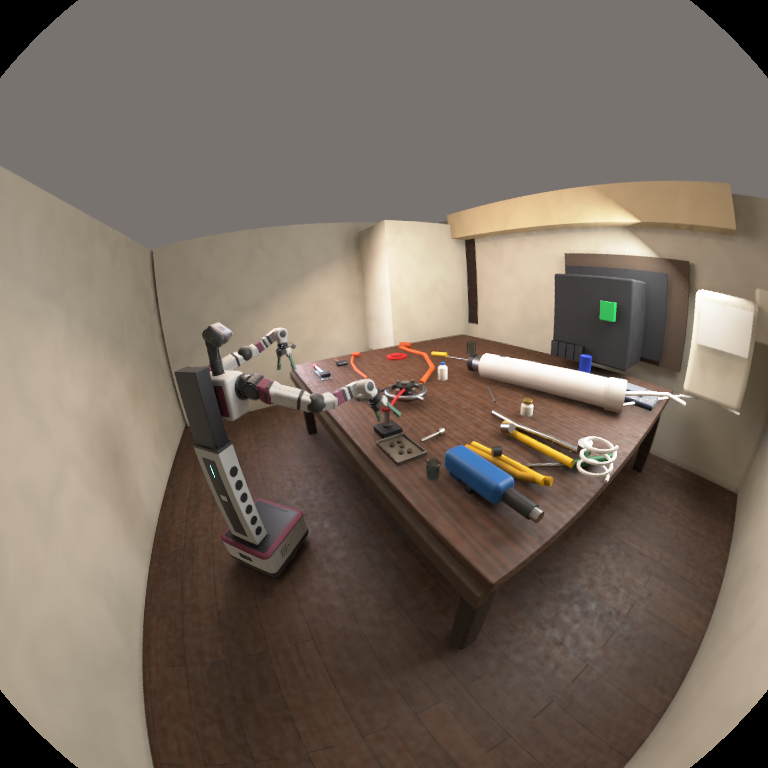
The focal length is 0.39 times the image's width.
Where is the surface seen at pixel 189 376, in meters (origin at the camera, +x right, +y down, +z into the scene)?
(-0.813, -0.031, 1.054)

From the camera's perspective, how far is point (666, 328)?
5.394ft

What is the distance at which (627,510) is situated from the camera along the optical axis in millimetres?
1479

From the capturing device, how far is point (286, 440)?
2.978 meters

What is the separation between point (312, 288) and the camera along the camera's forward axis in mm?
3742

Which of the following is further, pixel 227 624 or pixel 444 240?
pixel 444 240

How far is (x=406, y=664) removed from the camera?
2.932ft

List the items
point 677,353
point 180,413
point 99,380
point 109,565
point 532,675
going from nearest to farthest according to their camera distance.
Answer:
point 532,675, point 109,565, point 99,380, point 677,353, point 180,413

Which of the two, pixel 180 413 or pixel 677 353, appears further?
pixel 180 413

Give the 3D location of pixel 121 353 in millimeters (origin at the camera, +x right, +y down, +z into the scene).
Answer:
(-2184, -254, 1772)

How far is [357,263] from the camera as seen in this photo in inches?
154.49

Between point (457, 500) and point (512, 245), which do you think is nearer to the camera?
point (457, 500)

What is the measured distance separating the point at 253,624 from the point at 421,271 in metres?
3.798

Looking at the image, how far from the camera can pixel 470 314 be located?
4009 millimetres

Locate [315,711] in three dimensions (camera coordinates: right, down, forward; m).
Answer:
(-0.285, 1.362, 0.656)

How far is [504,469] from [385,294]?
2882 millimetres

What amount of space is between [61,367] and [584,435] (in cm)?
279.1

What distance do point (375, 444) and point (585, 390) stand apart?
1.261 meters

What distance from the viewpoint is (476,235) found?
326.8 cm

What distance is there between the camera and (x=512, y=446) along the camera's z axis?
124.6 centimetres

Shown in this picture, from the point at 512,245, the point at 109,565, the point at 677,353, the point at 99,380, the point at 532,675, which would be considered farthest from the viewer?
the point at 512,245

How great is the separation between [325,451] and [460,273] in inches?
114.41

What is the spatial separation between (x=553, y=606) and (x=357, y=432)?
4.659 ft
